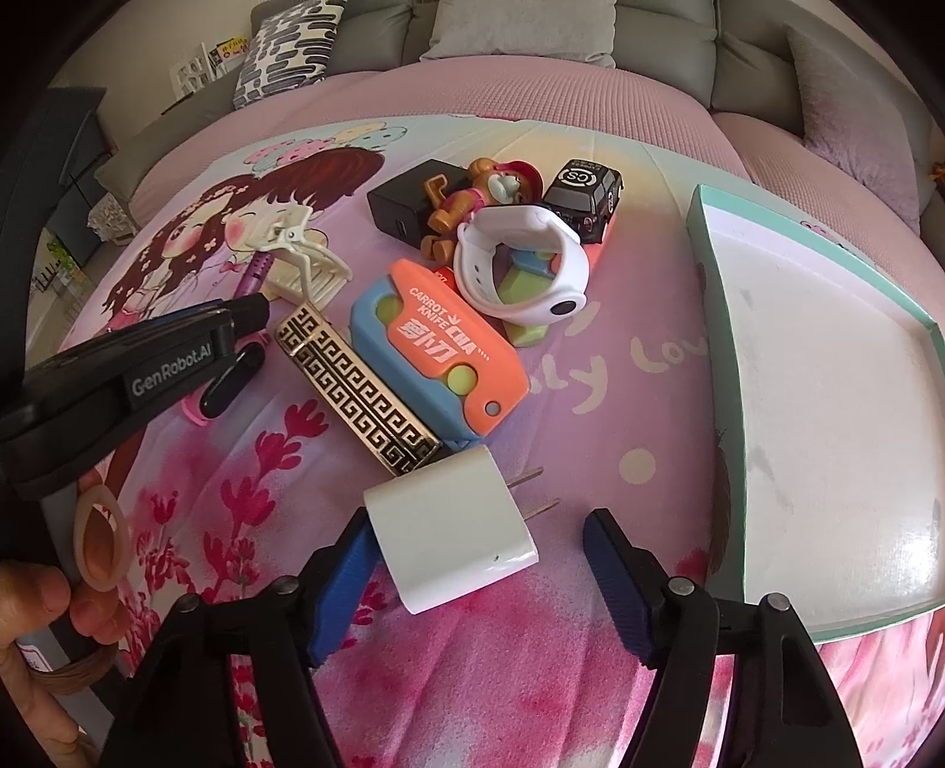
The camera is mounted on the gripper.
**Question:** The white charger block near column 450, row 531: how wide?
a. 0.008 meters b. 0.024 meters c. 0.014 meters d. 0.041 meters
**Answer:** d.

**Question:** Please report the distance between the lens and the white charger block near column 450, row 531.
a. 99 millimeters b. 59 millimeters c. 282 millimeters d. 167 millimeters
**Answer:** a.

